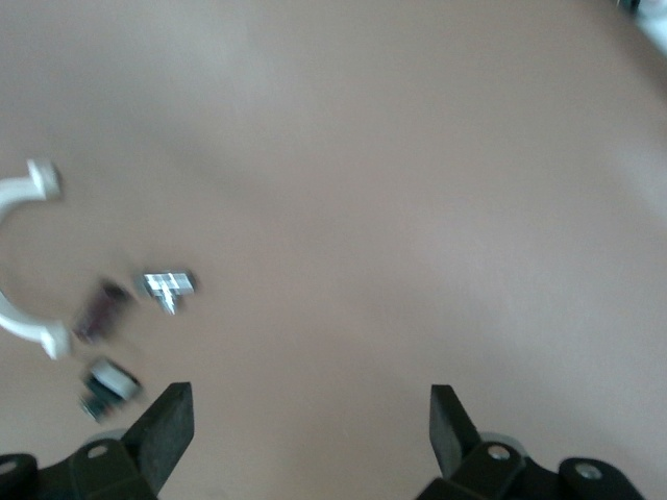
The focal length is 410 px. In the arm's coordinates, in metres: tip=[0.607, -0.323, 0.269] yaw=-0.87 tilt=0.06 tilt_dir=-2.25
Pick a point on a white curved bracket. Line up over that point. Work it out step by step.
White curved bracket: pixel (39, 184)
Going straight down, the gripper lands at: (324, 276)
Offset right in the picture ≈ -0.281 m
Offset up in the picture ≈ 0.102 m
Picture right, in the arm's axes = (cos(yaw), sin(yaw)) = (cos(-0.87), sin(-0.87)) = (0.645, -0.764)
Picture up, in the arm's axes = (-sin(yaw), cos(yaw)) = (0.764, 0.645)
Move = offset right × picture right + offset up × picture up = -0.281 × (0.645, -0.764) + 0.102 × (0.764, 0.645) = (-0.103, 0.280) m
Target = tip + move = (0.607, -0.323) + (-0.103, 0.280) = (0.504, -0.043) m
Length of the move = √((-0.103)² + 0.280²) = 0.298 m
Lined up already (within 0.02 m)? 0.298 ≥ 0.02, so no
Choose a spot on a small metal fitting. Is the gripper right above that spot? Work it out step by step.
Small metal fitting: pixel (168, 286)
Going straight down, the gripper lands at: (324, 276)
Offset right in the picture ≈ -0.161 m
Offset up in the picture ≈ -0.004 m
Picture right, in the arm's axes = (cos(yaw), sin(yaw)) = (cos(-0.87), sin(-0.87)) = (0.645, -0.764)
Picture up, in the arm's axes = (-sin(yaw), cos(yaw)) = (0.764, 0.645)
Move = offset right × picture right + offset up × picture up = -0.161 × (0.645, -0.764) + (-0.004) × (0.764, 0.645) = (-0.107, 0.120) m
Target = tip + move = (0.607, -0.323) + (-0.107, 0.120) = (0.500, -0.203) m
Length of the move = √((-0.107)² + 0.120²) = 0.161 m
Lined up (within 0.02 m)? 0.161 ≥ 0.02, so no
